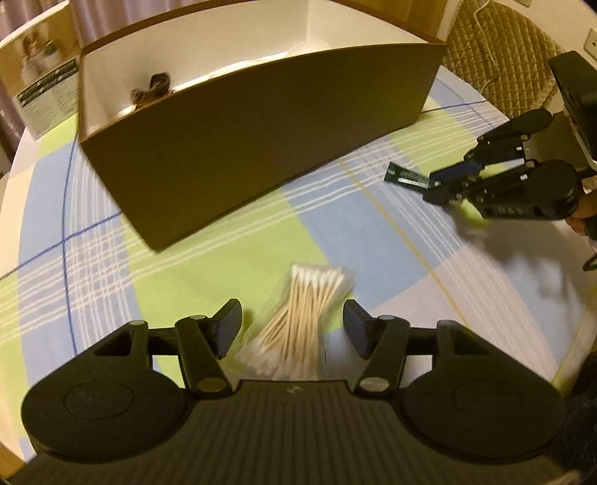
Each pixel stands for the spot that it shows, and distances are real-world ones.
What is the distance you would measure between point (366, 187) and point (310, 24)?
32.1 cm

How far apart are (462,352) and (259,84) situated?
168 millimetres

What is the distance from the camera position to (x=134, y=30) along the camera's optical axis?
0.735ft

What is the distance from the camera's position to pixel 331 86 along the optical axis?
18.3 cm

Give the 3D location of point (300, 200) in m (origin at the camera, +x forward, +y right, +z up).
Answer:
(0.240, 0.006, 0.032)

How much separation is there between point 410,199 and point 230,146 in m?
0.171

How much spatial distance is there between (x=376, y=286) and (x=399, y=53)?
199mm

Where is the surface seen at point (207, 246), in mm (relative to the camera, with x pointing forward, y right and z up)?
(214, -69, -7)

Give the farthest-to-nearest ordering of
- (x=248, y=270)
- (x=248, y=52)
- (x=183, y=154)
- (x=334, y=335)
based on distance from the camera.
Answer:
(x=248, y=52) → (x=248, y=270) → (x=334, y=335) → (x=183, y=154)

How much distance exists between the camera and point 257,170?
0.210 meters

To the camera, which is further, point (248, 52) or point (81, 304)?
point (248, 52)

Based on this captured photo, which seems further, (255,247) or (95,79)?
(95,79)

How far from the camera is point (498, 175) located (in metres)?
0.169

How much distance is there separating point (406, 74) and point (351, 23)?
6.37 inches

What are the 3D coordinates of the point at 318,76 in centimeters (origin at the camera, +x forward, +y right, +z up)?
(16.9, 1.7, 11.1)

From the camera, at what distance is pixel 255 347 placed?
0.165 m

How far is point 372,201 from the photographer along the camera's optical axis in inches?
9.59

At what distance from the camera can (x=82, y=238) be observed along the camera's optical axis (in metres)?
0.209

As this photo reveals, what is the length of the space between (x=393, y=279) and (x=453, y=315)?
0.198ft

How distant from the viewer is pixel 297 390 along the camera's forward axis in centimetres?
5.9

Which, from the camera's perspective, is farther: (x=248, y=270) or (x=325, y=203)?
(x=325, y=203)

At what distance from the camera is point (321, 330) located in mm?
170

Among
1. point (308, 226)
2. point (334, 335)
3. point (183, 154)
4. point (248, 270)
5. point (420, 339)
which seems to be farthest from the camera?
point (308, 226)
